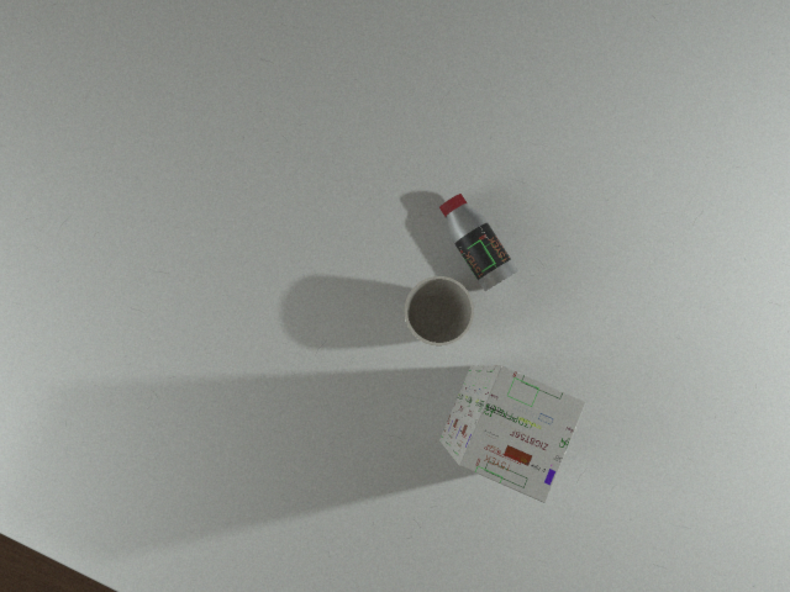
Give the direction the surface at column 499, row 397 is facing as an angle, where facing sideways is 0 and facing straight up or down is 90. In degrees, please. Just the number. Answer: 90
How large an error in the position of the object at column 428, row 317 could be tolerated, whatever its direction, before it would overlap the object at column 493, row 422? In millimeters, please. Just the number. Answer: 35
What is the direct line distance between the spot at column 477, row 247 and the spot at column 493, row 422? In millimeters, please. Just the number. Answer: 251
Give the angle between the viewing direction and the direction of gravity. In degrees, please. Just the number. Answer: 6
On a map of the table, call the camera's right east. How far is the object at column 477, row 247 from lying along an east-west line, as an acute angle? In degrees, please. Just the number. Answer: 58
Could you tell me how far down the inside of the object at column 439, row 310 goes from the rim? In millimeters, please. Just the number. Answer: 79
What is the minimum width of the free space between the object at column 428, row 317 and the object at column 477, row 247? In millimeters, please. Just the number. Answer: 30
